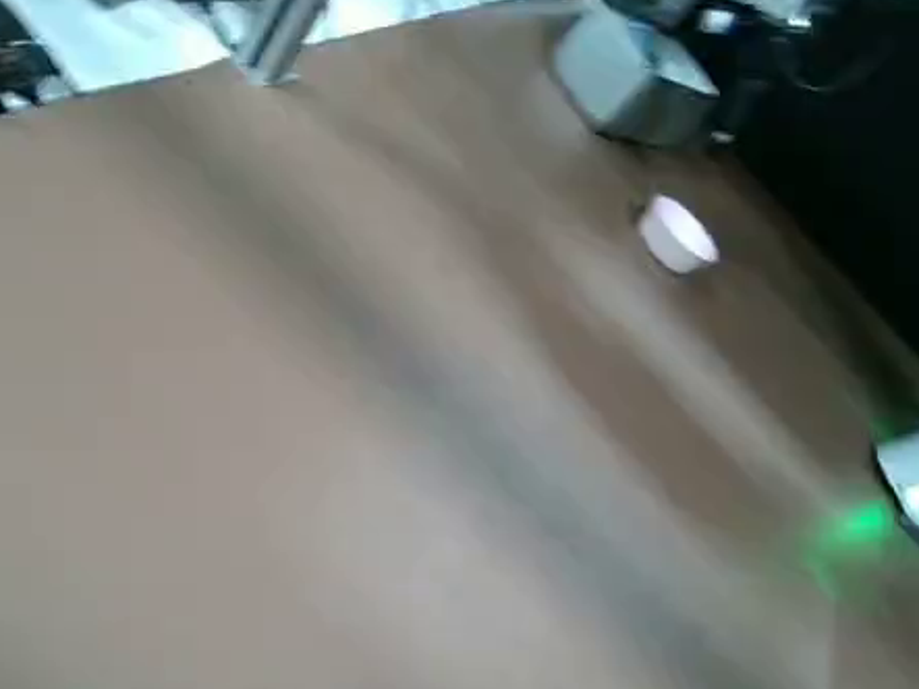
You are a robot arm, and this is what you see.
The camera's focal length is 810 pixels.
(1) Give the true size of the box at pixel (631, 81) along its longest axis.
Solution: Probably 276 millimetres.
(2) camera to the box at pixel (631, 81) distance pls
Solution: Roughly 1178 millimetres from the viewpoint.
